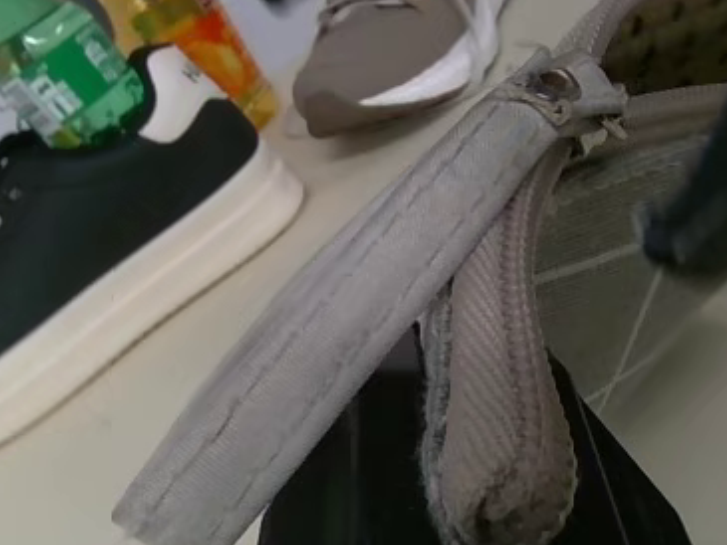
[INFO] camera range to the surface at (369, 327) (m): 0.06
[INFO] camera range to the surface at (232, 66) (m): 0.55
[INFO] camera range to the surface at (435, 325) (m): 0.07
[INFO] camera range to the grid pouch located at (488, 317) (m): 0.07
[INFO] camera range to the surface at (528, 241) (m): 0.07
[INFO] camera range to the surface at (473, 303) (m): 0.07
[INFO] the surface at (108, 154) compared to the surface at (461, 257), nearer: surface at (461, 257)
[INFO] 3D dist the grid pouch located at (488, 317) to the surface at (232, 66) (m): 0.52
